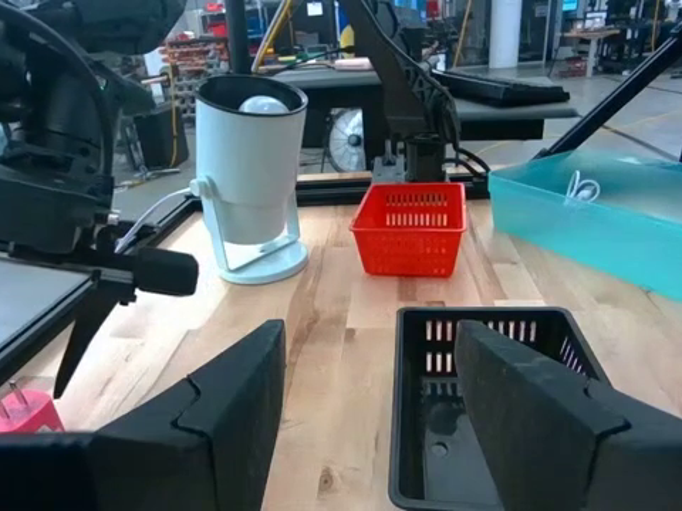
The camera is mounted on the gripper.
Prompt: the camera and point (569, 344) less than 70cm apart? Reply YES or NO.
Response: YES.

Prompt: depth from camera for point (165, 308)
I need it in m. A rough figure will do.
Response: Approximately 0.46m.

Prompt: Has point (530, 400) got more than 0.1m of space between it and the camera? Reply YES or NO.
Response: NO.

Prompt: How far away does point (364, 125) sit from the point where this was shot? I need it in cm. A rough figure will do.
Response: About 105cm.

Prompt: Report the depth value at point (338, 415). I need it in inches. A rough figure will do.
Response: I'd estimate 12in.

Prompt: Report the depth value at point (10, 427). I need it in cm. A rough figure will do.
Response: Depth: 27cm.

